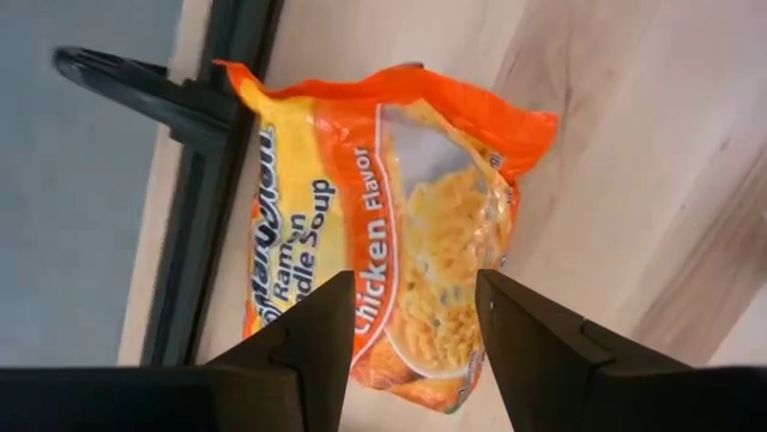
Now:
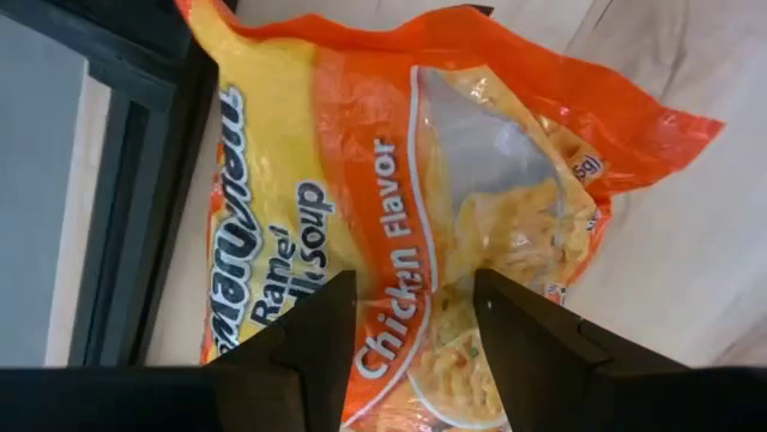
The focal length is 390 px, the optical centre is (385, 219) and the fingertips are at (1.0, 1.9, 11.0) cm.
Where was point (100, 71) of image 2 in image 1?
[176, 134]
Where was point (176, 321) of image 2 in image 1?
[223, 308]
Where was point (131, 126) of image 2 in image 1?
[193, 171]
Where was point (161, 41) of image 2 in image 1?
[217, 111]
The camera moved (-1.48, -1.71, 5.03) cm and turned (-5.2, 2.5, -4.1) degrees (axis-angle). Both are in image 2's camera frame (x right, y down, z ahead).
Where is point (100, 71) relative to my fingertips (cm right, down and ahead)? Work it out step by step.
In image 1: (176, 134)
Lens distortion: small
Corrected for the turn = (176, 134) rotated by (5.2, -2.5, 4.1) degrees = (156, 77)
Disparity in x = 156 − 100 = 56 px
Pixels from centre = 156 − 385 = -229 px
Depth = (focal length × move right − pixels from centre × move ahead) / disparity = (390 × (-1.48) − (-229) × 5.03) / 56 = (-577.2 − (-1151.87)) / 56 = 574.67 / 56 = 10.3 cm
Right of the camera ≈ -7.7 cm
Down from the camera ≈ -3.9 cm
Offset = (right, down, depth) − fingertips = (-7.7, -3.9, 10.3) − (1.0, 1.9, 11.0) = (-8.7, -5.8, -0.7) cm
Would the fingertips close on that exact spot? no
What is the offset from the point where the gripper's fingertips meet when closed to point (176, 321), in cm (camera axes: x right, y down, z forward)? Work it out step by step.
In image 1: (223, 308)
Lens distortion: small
Corrected for the turn = (223, 308) rotated by (5.2, -2.5, 4.1) degrees = (201, 260)
Disparity in y = 260 − 321 = -61 px
Pixels from centre = 260 − 219 = 41 px
Depth = (focal length × move down − pixels from centre × move ahead) / disparity = (390 × (-1.71) − 41 × 5.03) / (-61) = (-666.9 − 206.23) / (-61) = -873.13 / (-61) = 14.3 cm
Right of the camera = (x − centre x) × depth / focal length = (176 − 385) × 14.3 / 390 = -7.7 cm
Down from the camera = (y − centre y) × depth / focal length = (321 − 219) × 14.3 / 390 = 3.7 cm
Offset = (right, down, depth) − fingertips = (-7.7, 3.7, 14.3) − (1.0, 1.9, 11.0) = (-8.7, 1.8, 3.3) cm
Would the fingertips close on that exact spot? no
